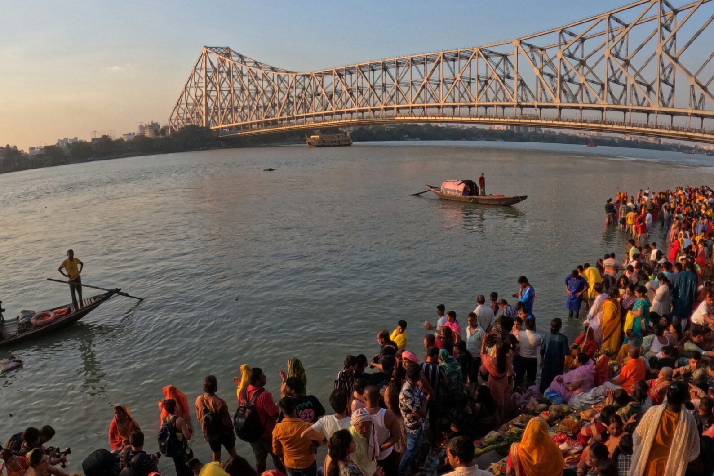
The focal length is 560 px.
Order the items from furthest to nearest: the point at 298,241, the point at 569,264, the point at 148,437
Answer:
the point at 298,241 > the point at 569,264 > the point at 148,437

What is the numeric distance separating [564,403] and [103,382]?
9.30 meters

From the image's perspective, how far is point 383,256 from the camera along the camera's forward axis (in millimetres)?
21478

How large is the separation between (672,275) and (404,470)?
6831 millimetres

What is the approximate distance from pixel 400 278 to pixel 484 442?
11.9 metres

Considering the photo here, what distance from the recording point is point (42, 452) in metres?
5.32

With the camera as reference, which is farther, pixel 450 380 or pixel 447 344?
pixel 447 344

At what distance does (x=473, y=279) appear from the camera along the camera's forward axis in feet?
57.3

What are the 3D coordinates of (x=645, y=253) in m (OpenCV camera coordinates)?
(7.48, 0.42, 14.20)

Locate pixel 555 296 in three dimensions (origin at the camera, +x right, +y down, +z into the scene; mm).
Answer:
(5465, 1621, 15132)

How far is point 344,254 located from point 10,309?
11.5 metres

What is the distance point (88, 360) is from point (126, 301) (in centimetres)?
474

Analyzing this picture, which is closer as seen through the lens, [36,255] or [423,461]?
[423,461]

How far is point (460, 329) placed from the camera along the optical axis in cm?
1171

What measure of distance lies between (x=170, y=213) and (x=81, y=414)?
28.9m

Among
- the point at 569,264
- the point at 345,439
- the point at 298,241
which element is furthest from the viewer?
the point at 298,241

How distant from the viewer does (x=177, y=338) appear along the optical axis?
14.0 metres

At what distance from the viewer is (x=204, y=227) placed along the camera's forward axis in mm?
31261

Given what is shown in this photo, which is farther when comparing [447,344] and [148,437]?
[148,437]

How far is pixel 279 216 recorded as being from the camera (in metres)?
33.8

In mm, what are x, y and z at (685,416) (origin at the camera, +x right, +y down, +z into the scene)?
(2554, 1390, 4183)

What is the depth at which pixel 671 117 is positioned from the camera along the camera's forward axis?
6602 cm

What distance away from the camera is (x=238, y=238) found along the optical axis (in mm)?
27330
